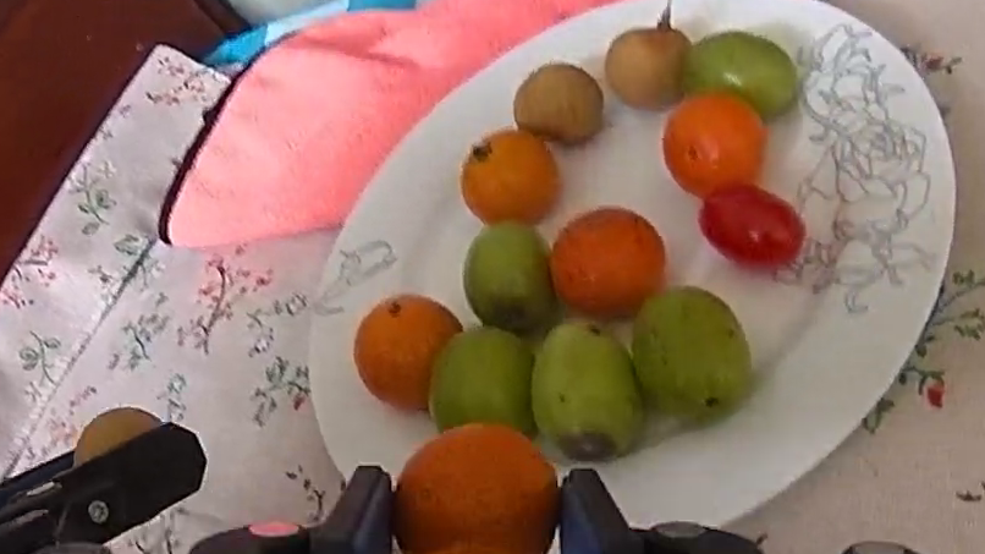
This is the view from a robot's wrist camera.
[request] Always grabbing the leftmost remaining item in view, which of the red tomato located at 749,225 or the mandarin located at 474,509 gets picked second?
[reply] The red tomato.
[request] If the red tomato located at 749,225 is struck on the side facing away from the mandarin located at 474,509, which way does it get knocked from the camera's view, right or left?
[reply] Left.
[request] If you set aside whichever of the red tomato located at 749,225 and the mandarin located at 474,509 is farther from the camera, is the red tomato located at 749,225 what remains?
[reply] No.
